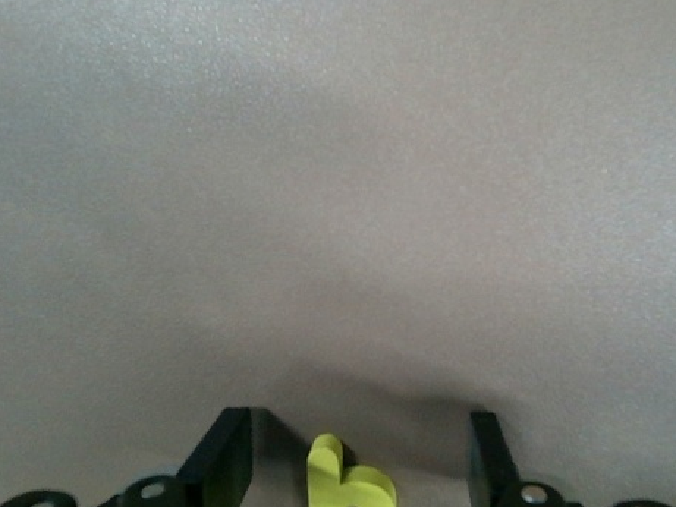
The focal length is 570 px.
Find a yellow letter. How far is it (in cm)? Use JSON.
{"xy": [362, 488], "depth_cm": 14.8}
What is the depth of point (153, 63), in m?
0.148
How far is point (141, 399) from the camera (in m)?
0.157
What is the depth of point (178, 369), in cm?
15.5
